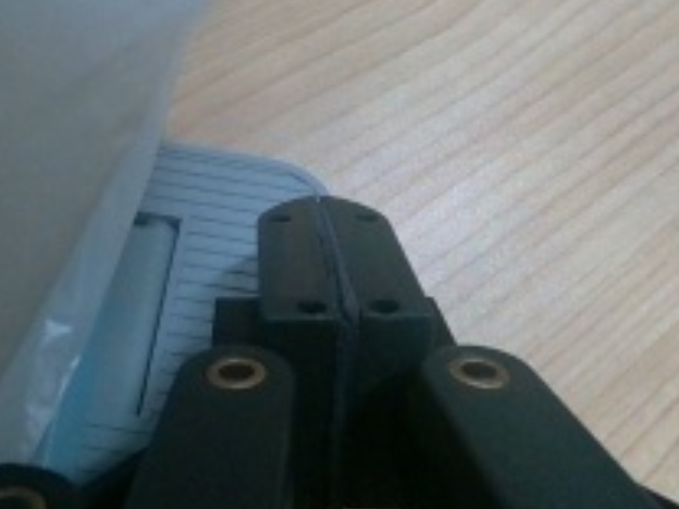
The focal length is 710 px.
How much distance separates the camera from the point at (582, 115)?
159 mm

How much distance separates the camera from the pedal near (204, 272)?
101 mm

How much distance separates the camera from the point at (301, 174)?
119 mm

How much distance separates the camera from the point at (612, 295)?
135 mm

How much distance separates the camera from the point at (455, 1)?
180 mm

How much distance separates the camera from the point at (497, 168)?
151 mm

